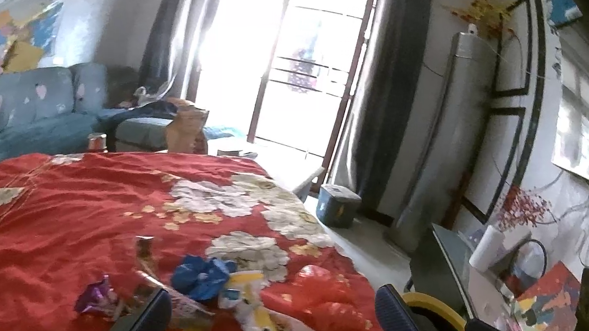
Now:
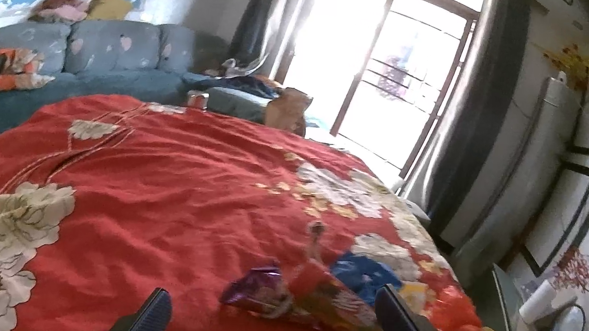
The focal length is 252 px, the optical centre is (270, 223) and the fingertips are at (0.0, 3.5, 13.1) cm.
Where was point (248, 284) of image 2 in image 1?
[92, 296]
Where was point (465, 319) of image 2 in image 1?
[326, 296]
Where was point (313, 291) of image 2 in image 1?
[134, 294]
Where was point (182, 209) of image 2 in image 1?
[62, 249]
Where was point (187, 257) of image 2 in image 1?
[60, 284]
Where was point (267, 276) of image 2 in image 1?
[99, 287]
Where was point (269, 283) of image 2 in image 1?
[104, 293]
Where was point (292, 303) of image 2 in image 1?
[124, 305]
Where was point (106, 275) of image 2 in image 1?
[13, 307]
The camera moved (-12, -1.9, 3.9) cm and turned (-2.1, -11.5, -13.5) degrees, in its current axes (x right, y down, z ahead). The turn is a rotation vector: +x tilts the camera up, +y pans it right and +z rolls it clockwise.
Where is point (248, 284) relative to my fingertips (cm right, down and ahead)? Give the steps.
Same point in image 1: (92, 296)
Lens distortion: too large to triangulate
Estimated depth ≈ 17.2 cm
Right of the camera = (x - centre x) × depth / focal length = (248 - 270) × 17.2 / 252 = -1.5 cm
Down from the camera = (y - centre y) × depth / focal length = (284 - 223) × 17.2 / 252 = 4.2 cm
From the fingertips = (right, down, depth) - fingertips = (-1.5, 4.2, 17.2) - (0.0, 3.5, 13.1) = (-1.5, 0.7, 4.1) cm
Would closing now pinch that exact spot? no
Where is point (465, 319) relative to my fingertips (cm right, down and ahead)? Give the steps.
Same point in image 1: (326, 296)
Lens distortion: too large to triangulate
Estimated depth ≈ 18.7 cm
Right of the camera ≈ 20.2 cm
Down from the camera ≈ 9.9 cm
From the fingertips = (right, down, depth) - fingertips = (20.2, 9.9, 18.7) - (0.0, 3.5, 13.1) = (20.2, 6.4, 5.6) cm
Would closing now pinch that exact spot? no
